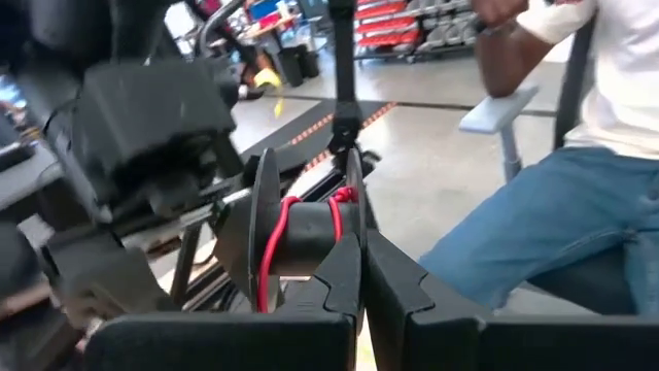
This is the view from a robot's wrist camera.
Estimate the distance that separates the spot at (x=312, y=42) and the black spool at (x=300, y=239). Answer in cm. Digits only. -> 517.1
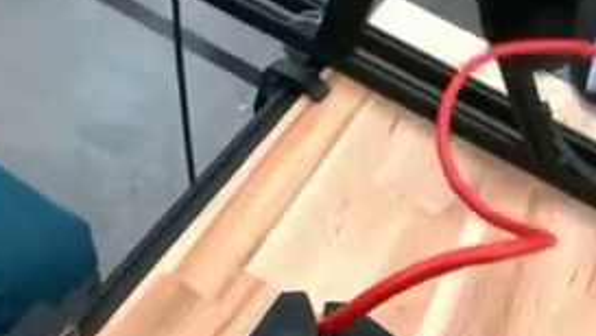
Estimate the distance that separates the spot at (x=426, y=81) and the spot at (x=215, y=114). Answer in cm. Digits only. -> 105.8
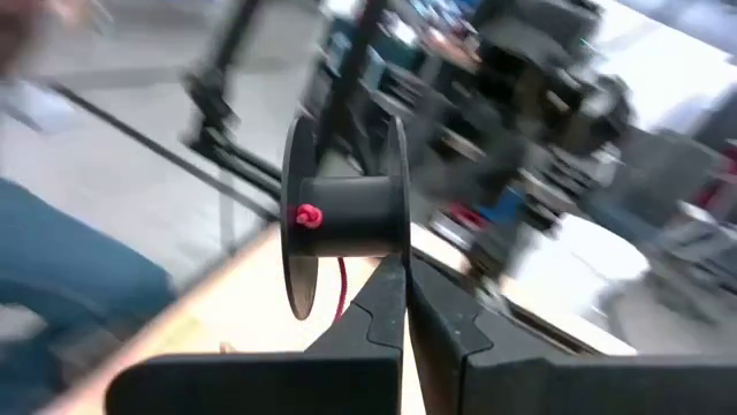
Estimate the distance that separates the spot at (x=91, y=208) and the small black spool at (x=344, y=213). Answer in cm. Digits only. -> 175.4
